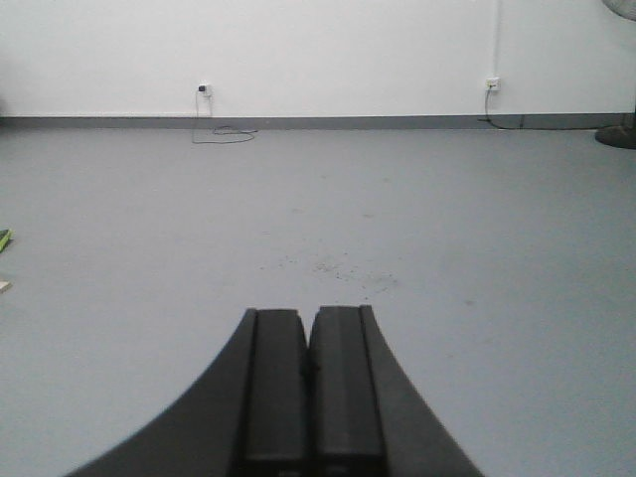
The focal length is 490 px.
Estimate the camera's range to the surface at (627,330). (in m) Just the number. 1.41
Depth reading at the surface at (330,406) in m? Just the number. 0.11
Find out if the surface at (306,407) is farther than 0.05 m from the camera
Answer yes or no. Yes.
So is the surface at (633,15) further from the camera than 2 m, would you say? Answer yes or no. Yes.
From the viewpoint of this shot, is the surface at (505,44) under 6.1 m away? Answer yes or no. Yes.
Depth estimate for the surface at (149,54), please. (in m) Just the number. 3.67
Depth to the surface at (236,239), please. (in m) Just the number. 2.11
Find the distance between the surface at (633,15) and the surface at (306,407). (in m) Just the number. 3.36
